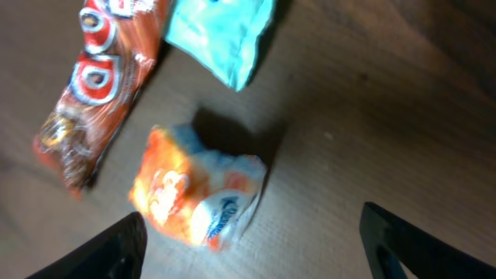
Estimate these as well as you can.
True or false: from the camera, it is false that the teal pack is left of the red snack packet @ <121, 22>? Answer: true
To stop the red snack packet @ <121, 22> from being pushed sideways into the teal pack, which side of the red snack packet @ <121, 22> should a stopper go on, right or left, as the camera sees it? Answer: right
